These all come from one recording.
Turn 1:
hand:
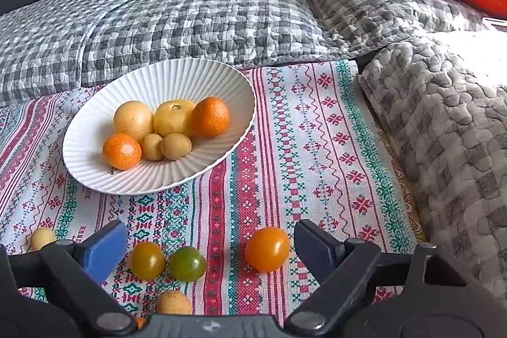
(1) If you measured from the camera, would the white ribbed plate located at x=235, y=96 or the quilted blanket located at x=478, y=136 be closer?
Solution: The quilted blanket.
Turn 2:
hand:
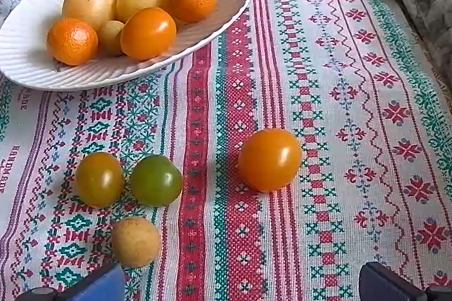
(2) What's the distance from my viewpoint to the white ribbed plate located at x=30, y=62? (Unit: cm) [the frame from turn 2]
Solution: 25.9 cm.
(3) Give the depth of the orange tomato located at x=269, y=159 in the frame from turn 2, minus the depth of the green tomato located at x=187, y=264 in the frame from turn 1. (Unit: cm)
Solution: -3.4 cm.
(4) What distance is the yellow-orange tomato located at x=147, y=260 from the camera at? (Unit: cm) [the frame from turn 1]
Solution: 24.3 cm.
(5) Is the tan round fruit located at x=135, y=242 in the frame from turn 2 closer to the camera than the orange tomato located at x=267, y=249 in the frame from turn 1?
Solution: Yes.
